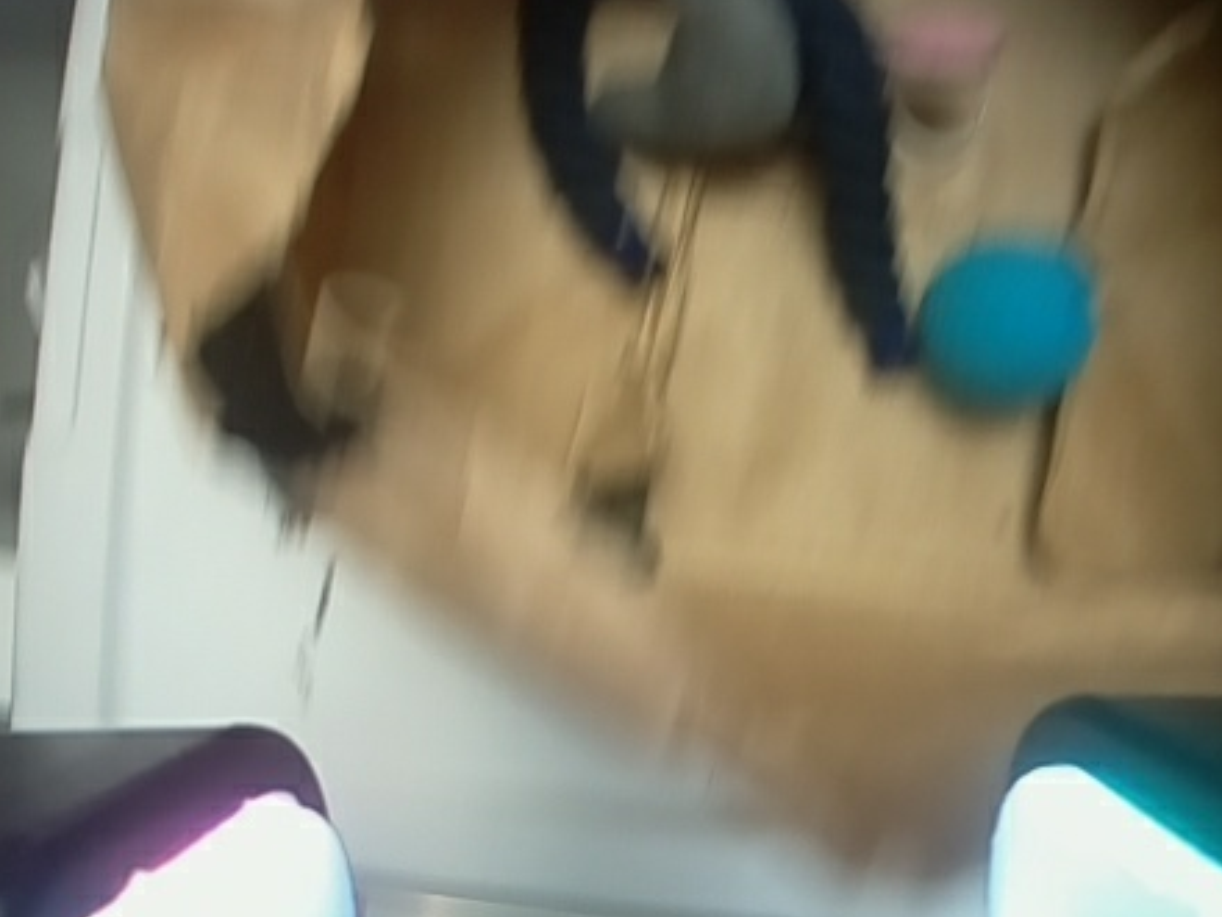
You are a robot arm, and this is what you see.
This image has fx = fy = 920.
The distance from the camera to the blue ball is 8 inches.
